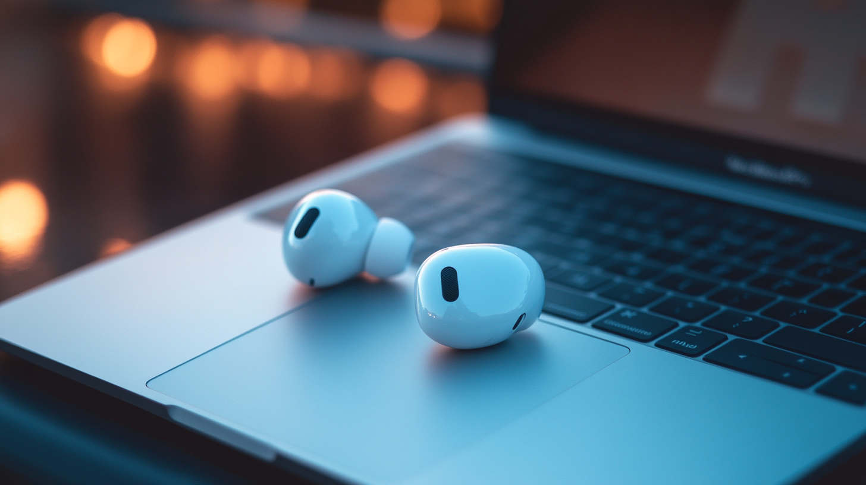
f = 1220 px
Judging from the image, the white earbud at (x=343, y=239) is about 27 mm long.
The width across the white earbud at (x=343, y=239) works out to 19 mm.
